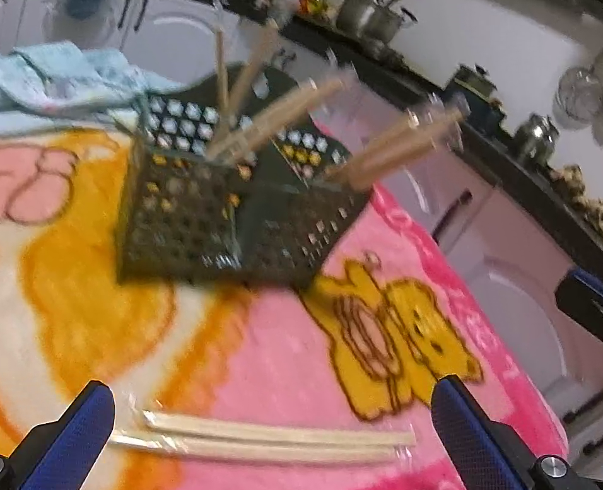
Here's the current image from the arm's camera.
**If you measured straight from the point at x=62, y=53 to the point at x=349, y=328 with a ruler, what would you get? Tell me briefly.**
approx 0.542 metres

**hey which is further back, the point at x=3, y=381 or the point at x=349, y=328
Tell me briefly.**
The point at x=349, y=328 is deeper.

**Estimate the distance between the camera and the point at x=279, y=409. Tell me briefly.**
Estimated at 0.238 metres.

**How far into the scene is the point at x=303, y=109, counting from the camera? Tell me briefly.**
The camera is 0.220 metres from the point at x=303, y=109.

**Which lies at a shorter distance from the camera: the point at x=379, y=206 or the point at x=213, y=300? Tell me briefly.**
The point at x=213, y=300 is nearer the lens.

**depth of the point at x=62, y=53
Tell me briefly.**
Maybe 0.444 metres.

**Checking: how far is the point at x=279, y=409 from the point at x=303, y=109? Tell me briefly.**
Just about 0.188 metres.

